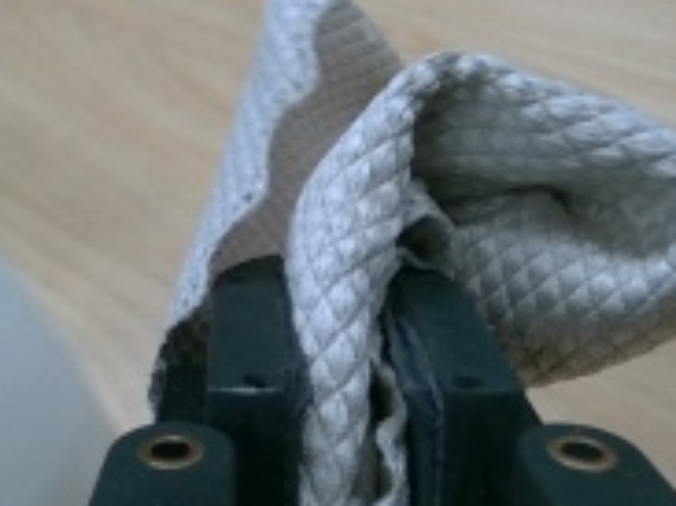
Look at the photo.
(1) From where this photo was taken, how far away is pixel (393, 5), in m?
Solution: It's roughly 0.350 meters from the lens.
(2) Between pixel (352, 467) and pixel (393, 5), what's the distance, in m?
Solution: Somewhere around 0.299 meters.
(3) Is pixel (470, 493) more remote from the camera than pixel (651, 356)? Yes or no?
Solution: no
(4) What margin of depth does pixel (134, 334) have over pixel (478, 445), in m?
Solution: by 0.176 meters
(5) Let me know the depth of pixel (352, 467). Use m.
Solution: Maybe 0.080 meters.
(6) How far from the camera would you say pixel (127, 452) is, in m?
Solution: That's 0.068 meters.
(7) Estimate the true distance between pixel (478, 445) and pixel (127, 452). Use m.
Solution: Around 0.032 meters.
